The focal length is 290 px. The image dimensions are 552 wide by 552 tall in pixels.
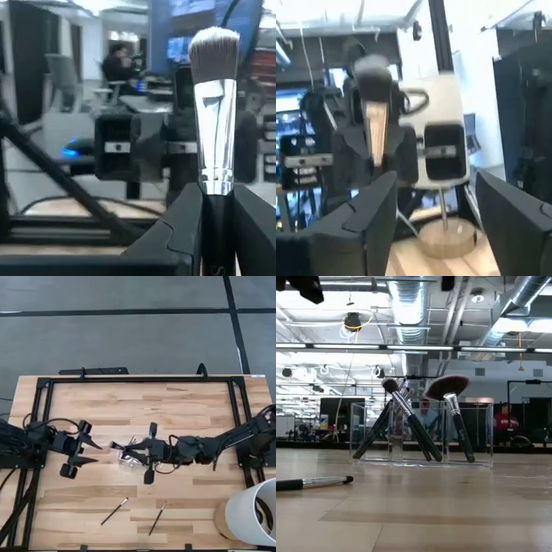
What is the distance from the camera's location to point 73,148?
79.8cm

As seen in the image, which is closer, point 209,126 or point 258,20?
point 209,126

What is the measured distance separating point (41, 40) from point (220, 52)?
11.133 ft

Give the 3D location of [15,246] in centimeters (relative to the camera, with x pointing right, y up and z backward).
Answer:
(-20.6, -18.6, -53.3)

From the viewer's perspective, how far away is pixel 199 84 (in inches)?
4.15

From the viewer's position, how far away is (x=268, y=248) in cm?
6.1

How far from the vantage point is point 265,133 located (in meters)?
0.226

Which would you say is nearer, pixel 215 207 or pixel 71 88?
pixel 215 207

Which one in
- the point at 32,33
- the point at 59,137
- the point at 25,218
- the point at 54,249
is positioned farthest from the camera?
the point at 32,33

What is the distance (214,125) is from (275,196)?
276.4 cm

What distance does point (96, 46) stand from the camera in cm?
383.1

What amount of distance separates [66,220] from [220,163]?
52.7cm

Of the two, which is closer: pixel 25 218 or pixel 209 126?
pixel 209 126

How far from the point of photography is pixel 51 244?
21.06 inches

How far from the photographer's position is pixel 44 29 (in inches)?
126.55

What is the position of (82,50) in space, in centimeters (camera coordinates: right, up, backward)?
(-68.9, 112.4, -391.9)

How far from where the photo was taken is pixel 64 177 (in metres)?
0.504

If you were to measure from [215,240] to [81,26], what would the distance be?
4.042 m

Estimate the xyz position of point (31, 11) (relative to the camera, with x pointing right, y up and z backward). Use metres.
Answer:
(-1.036, 1.255, -3.130)

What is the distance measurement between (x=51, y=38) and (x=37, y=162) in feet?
10.098

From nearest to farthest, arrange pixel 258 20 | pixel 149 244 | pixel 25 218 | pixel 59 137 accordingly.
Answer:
1. pixel 149 244
2. pixel 25 218
3. pixel 258 20
4. pixel 59 137

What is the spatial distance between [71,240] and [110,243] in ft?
0.223

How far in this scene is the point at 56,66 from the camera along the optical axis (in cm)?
311.9
